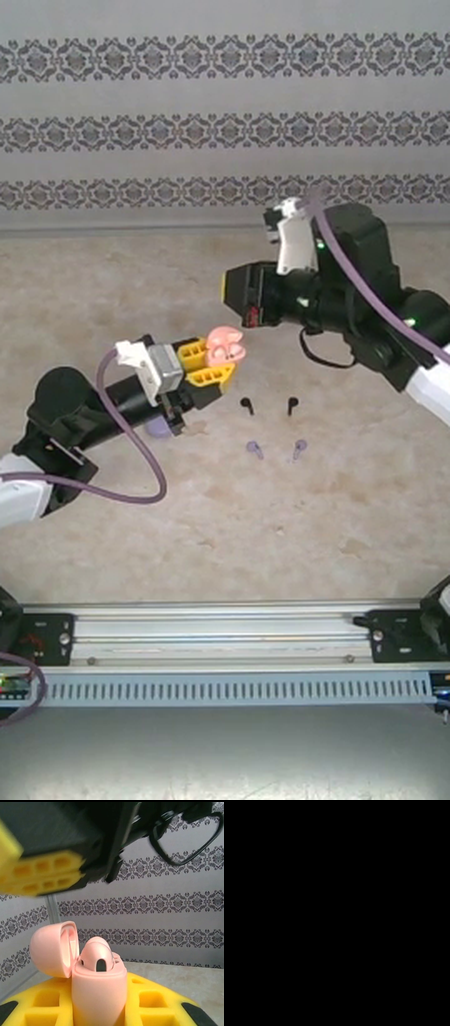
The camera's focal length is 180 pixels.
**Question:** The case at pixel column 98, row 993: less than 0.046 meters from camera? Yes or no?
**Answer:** No

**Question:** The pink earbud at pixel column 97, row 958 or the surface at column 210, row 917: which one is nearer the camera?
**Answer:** The pink earbud at pixel column 97, row 958

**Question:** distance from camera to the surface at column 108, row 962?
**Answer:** About 0.07 meters

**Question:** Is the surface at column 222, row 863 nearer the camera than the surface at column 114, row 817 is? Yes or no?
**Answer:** No

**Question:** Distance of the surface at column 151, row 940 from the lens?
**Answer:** About 0.73 meters

